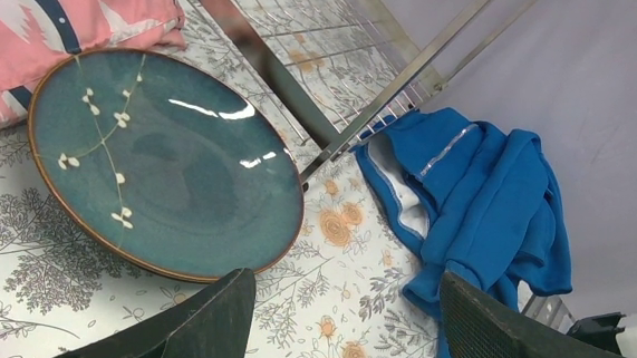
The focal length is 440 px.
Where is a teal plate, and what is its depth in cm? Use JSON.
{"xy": [157, 158], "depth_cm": 34.6}
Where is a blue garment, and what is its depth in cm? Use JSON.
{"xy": [484, 184], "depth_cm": 59.4}
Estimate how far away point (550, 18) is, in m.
0.65
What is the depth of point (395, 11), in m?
0.78
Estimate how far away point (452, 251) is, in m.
0.50
